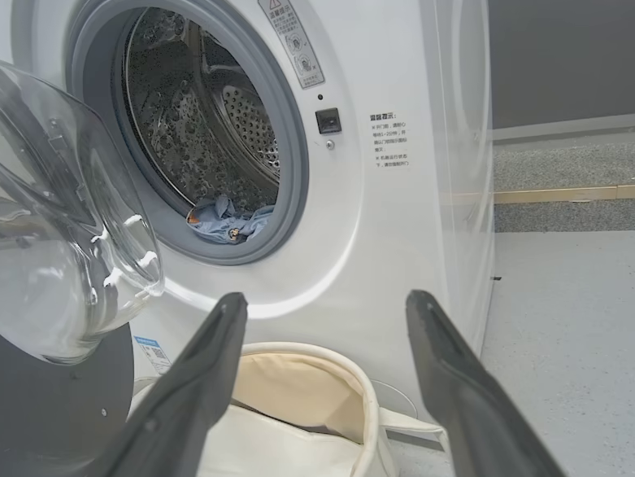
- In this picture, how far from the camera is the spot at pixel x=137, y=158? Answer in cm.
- 59.0 centimeters
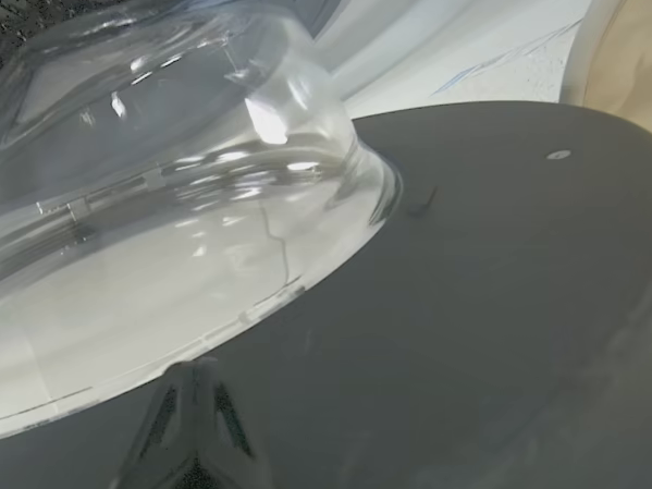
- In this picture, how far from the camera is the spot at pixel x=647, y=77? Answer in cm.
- 36.3 centimeters
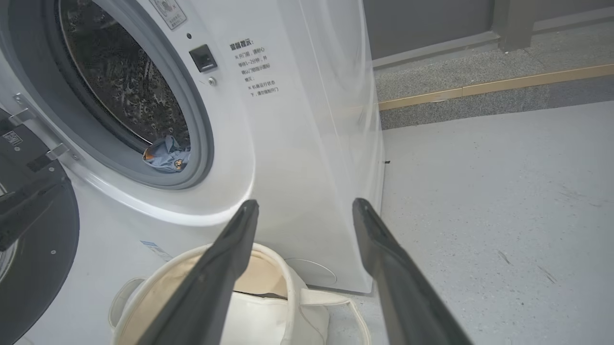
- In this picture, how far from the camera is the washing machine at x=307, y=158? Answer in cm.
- 25.6 centimeters
